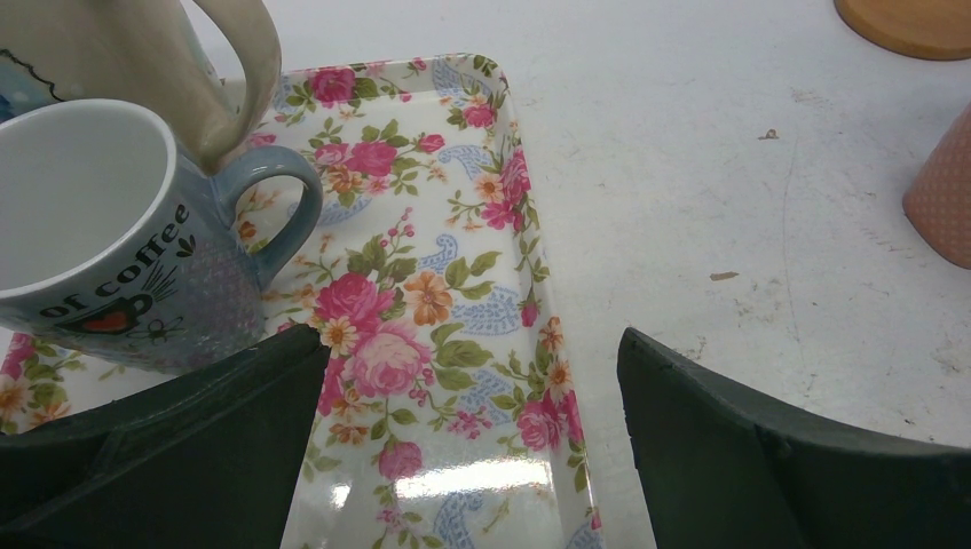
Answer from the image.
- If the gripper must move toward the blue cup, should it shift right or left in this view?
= left
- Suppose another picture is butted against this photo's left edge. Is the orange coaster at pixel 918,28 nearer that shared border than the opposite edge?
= no
